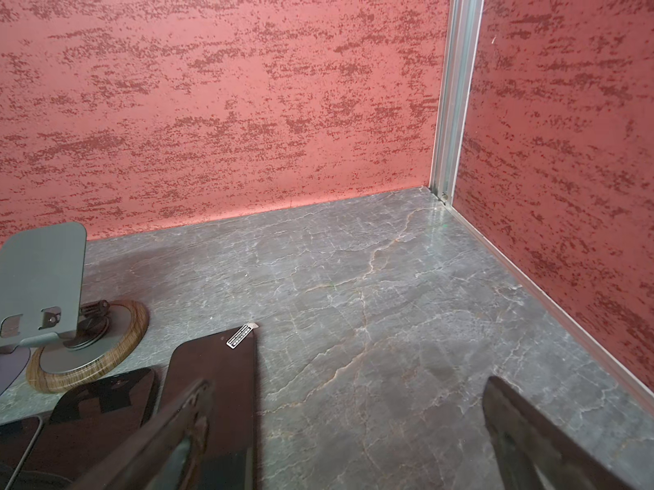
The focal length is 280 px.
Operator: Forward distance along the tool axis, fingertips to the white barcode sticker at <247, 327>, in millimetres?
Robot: Around 133 millimetres to go.
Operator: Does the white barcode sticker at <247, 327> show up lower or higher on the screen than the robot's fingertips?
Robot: In the 2D image, the white barcode sticker at <247, 327> appears higher than the robot's fingertips.
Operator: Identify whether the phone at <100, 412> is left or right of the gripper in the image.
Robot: Pretty sure it's left.
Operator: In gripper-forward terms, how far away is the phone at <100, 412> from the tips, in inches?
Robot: Something like 2.8 inches.
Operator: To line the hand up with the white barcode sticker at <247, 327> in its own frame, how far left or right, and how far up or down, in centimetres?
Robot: Go 8.5 centimetres to the left and 9.7 centimetres down.
